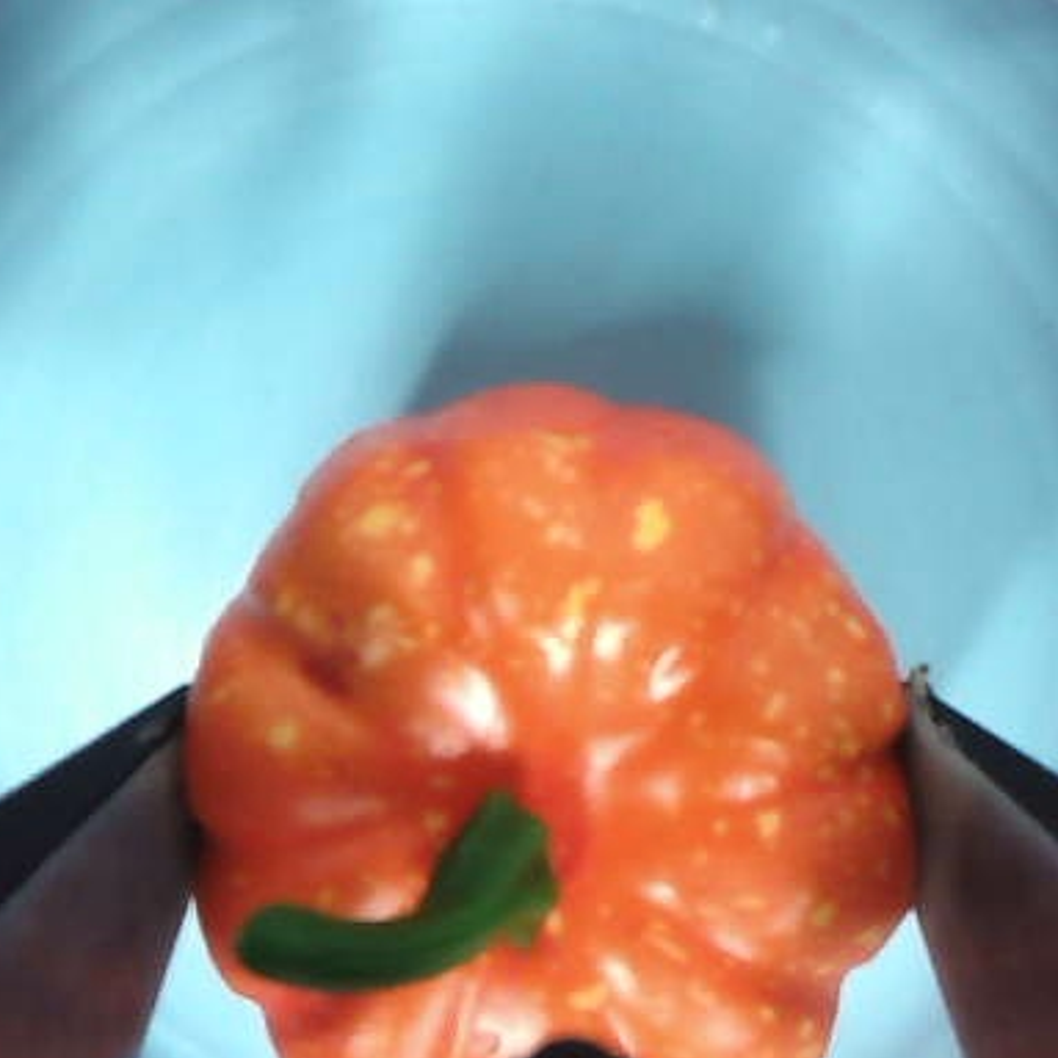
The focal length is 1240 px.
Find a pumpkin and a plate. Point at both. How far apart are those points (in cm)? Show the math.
Pumpkin: at (559, 650), depth ≈ 11.2 cm
Plate: at (476, 153), depth ≈ 16.3 cm
Gap across the image ≈ 5.9 cm
Depth gap = 16.3 - 11.2 = 5.1 cm
Distance = sqrt(gap across the image^2 + depth gap^2) = sqrt(5.9^2 + 5.1^2) = 7.8 cm
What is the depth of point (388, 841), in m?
0.111
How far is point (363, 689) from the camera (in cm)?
11.3
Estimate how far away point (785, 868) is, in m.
0.112
